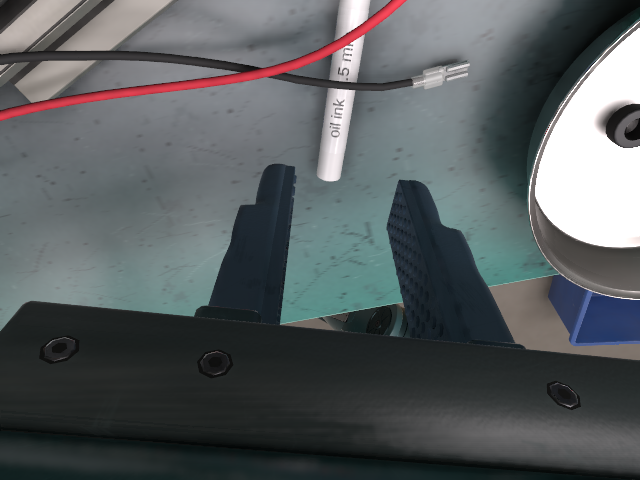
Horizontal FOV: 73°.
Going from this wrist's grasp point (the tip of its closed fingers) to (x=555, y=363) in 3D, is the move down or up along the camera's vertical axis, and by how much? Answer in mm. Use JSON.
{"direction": "down", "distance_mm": 35}

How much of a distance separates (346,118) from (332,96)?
12 millimetres

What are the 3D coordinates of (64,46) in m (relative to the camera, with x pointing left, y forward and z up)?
(0.109, 0.183, 0.082)

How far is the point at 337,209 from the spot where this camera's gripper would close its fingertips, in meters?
0.088

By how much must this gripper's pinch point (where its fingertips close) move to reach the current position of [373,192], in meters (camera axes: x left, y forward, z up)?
(-0.021, 0.081, 0.011)

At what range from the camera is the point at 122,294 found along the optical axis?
278mm

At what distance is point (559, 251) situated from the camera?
215 mm

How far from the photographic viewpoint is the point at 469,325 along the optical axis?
90 millimetres

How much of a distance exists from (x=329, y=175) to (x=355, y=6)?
7.5 centimetres

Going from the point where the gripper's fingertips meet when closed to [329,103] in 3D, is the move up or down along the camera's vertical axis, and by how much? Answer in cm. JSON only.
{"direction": "up", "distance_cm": 4.7}

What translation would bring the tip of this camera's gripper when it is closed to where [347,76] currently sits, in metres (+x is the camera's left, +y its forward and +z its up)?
(-0.004, 0.035, 0.056)

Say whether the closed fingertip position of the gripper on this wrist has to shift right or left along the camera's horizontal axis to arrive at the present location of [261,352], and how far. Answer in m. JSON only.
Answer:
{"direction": "left", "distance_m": 0.017}

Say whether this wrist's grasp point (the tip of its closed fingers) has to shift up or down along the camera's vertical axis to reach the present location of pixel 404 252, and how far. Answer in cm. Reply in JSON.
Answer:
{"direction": "down", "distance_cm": 1.9}

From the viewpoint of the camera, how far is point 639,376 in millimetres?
68

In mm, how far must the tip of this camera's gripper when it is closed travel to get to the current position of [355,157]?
76

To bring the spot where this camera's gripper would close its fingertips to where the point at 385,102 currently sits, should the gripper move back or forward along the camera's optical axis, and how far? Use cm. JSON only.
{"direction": "forward", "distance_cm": 5.4}

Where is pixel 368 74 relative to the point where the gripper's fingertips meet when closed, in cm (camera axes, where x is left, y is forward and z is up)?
(-1.4, 4.7, 6.1)

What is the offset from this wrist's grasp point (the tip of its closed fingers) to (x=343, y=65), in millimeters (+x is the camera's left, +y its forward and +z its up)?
(-2, 33, 60)

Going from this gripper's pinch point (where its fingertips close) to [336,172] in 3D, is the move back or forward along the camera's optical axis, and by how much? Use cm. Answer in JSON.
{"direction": "forward", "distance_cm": 6.3}
